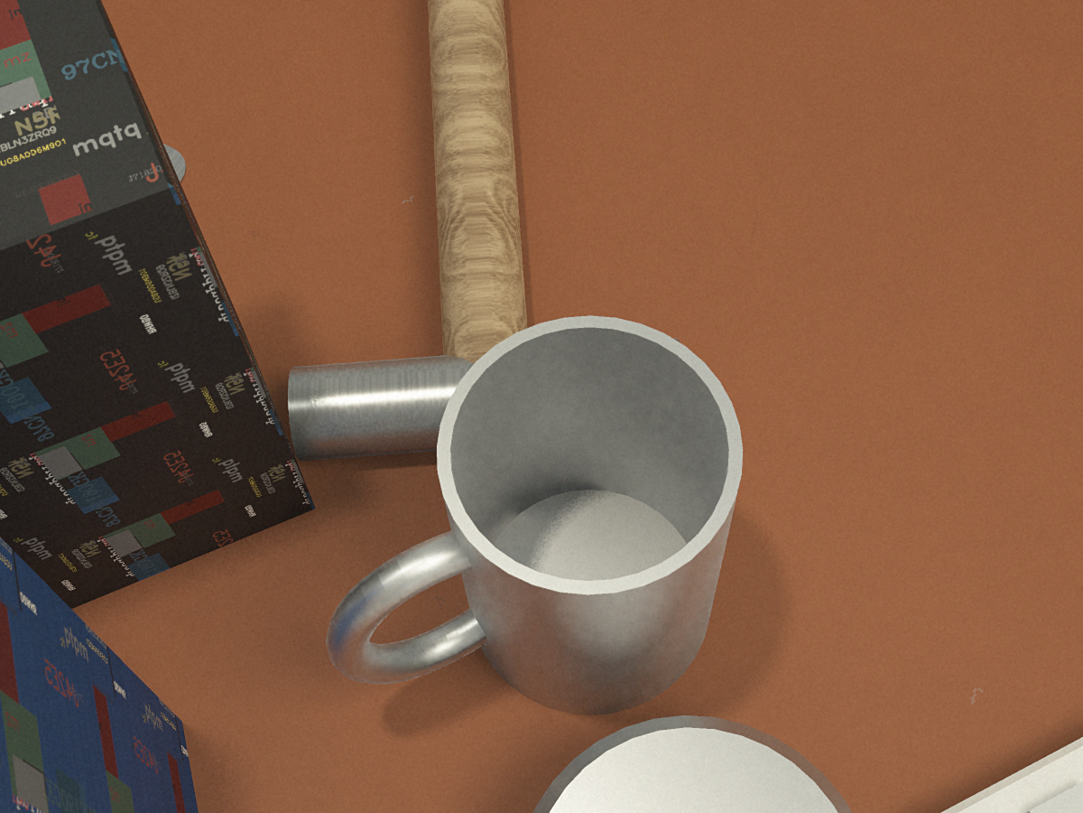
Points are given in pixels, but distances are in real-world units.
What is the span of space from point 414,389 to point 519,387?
6.5 cm

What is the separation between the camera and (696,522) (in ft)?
1.272

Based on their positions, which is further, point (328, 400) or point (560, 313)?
point (560, 313)

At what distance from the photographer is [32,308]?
0.291 meters

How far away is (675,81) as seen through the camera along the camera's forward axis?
0.485 meters

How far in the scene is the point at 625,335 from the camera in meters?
0.334

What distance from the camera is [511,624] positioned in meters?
0.342

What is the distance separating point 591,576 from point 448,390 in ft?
0.213

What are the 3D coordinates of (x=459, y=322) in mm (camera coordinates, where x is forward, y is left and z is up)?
(420, 23, 24)

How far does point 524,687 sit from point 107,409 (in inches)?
5.14

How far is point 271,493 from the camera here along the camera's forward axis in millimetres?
400

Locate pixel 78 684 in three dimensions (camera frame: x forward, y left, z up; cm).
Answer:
(30.0, 9.4, -5.7)

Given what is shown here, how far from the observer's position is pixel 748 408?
431 mm

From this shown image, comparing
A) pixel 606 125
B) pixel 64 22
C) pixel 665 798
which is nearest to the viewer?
pixel 64 22

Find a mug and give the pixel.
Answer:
(574, 499)

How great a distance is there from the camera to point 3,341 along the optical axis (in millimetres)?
296

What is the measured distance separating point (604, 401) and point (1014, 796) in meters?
0.141

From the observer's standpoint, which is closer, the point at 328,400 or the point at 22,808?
the point at 22,808
